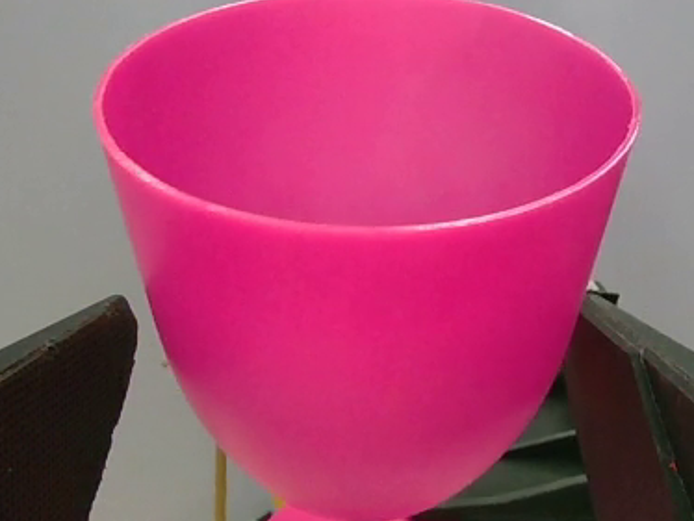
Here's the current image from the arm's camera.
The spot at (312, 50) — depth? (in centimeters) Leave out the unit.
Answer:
15.2
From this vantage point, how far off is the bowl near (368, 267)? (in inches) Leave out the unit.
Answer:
3.5
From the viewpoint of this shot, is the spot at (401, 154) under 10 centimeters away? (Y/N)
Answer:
N.
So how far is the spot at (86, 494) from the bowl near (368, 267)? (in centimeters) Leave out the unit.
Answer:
7.3
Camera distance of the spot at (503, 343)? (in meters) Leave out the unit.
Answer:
0.103
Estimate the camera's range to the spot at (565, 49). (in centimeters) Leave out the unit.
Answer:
12.9
